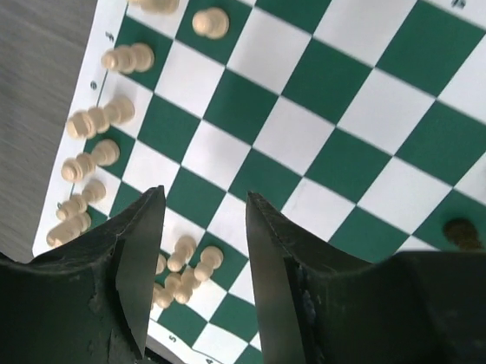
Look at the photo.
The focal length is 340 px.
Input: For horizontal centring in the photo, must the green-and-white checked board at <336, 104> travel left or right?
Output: left
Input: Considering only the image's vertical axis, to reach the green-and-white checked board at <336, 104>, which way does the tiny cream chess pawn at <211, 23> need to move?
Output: down
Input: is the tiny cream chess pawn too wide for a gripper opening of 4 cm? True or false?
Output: false
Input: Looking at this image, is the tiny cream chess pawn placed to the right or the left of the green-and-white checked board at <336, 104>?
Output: left
